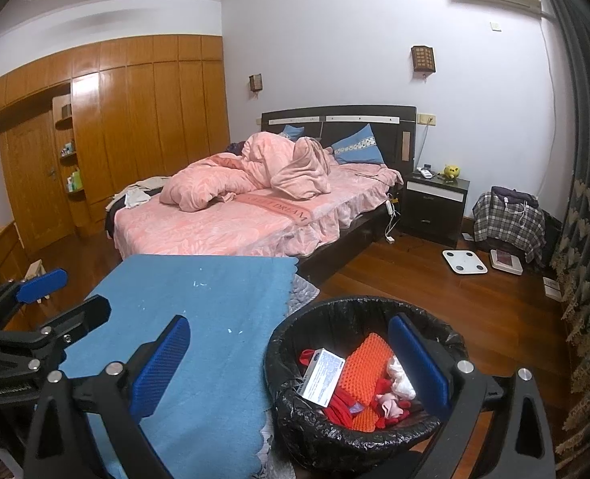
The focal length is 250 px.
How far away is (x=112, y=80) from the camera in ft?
6.48

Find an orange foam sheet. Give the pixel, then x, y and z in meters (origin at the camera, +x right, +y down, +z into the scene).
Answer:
(363, 367), at (0.142, 0.261, 0.445)

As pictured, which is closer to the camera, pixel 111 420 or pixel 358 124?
pixel 111 420

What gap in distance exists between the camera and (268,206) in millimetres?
1238

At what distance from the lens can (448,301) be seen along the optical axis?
114.9cm

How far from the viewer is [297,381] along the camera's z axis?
1.045 ft

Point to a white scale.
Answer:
(465, 261)

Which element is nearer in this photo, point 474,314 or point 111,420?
point 111,420

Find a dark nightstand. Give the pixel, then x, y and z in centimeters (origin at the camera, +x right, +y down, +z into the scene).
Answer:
(435, 205), at (103.8, -25.9, 161.1)

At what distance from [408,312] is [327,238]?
2.742 ft

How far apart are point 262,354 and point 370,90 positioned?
236.7 cm

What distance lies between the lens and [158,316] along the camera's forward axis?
473mm

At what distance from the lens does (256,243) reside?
96.7 cm

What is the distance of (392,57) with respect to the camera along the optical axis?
165.6 cm

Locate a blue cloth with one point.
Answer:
(209, 313)

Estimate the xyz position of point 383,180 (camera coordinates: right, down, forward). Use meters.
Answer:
(0.663, -0.443, 1.740)

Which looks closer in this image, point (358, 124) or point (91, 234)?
point (358, 124)

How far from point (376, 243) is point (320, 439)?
1.68 m

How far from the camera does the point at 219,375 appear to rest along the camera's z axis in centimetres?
34.7

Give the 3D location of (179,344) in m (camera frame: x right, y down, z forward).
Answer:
(-0.055, 0.050, 0.101)

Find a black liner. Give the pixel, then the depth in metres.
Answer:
[329, 313], 0.481 metres

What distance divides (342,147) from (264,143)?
2.981 feet

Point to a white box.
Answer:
(323,375)
